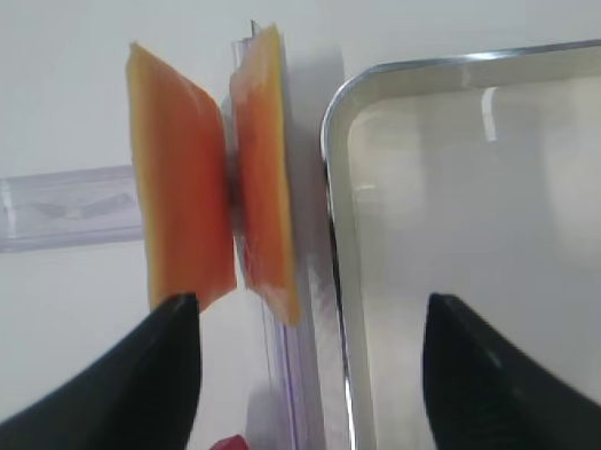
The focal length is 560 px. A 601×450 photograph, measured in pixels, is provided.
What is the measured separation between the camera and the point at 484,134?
0.798ft

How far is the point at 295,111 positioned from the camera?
9.75 inches

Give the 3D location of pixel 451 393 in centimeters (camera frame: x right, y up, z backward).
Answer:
(2.7, -3.0, -10.1)

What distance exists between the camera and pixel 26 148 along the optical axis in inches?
10.36

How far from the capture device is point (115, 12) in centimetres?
25.2

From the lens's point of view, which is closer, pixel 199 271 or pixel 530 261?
pixel 199 271

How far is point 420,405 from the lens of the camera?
25.6cm

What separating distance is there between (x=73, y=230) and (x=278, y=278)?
13.5 cm

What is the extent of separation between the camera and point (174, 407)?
0.338ft

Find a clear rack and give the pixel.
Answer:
(31,213)

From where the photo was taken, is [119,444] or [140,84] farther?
[140,84]

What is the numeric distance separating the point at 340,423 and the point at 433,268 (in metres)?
0.080

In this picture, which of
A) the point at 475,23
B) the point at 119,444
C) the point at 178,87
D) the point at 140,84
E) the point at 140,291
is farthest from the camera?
the point at 140,291

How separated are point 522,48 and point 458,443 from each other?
0.575ft

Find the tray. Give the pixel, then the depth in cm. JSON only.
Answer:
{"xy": [340, 282], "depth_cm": 25.3}

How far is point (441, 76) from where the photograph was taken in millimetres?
231

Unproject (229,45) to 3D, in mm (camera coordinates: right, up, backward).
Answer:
(-32, 81, -248)

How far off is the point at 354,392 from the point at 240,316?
6.0 cm

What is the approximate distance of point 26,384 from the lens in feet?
0.899
